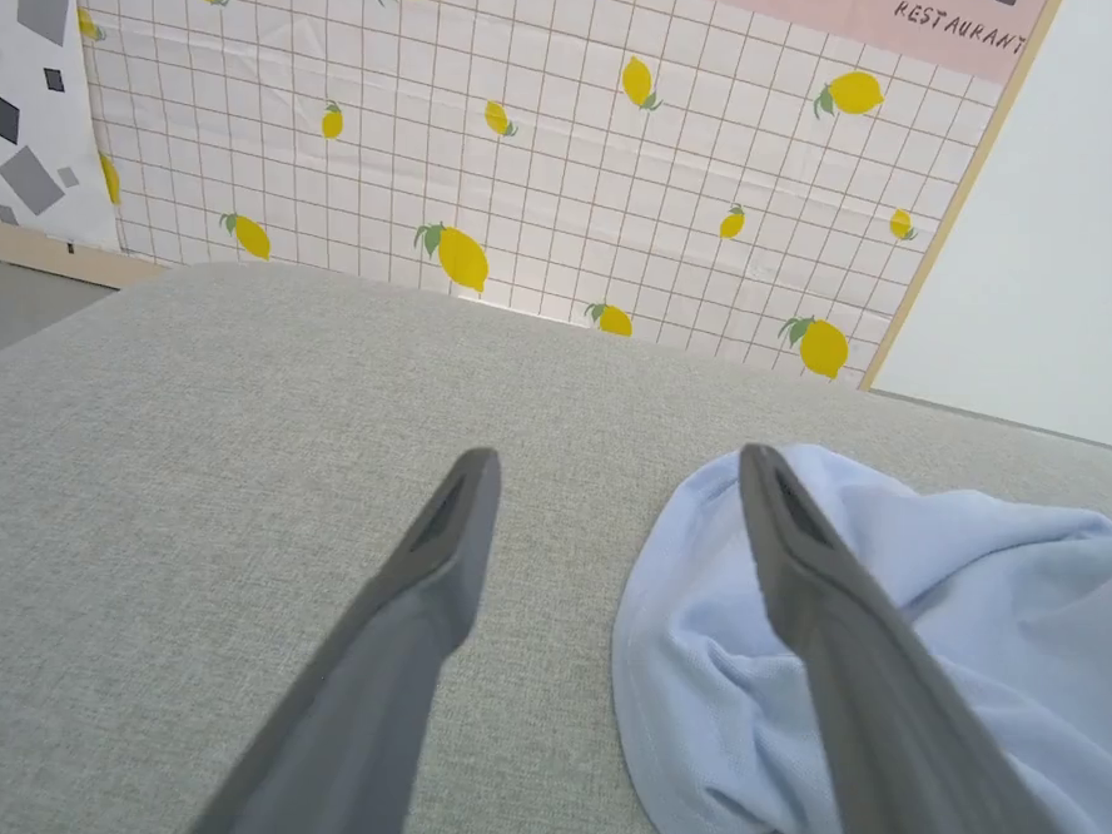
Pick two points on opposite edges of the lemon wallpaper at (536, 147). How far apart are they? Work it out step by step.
Actual span ≈ 125.9 cm
Edge pixels: (86, 68), (941, 219)
Span in pixels = √((941 − 86)² + (219 − 68)²) = 868 px
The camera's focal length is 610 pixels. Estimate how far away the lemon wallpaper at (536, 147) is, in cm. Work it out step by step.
Distance from the camera = focal length × actual span ÷ span in pixels = 610 × 125.9 ÷ 868 = 88.5 cm
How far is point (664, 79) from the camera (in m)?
0.808
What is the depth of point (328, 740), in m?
0.060
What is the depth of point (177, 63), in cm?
84.9
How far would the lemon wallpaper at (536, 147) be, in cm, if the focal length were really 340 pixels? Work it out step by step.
Distance from the camera = focal length × actual span ÷ span in pixels = 340 × 125.9 ÷ 868 = 49.3 cm
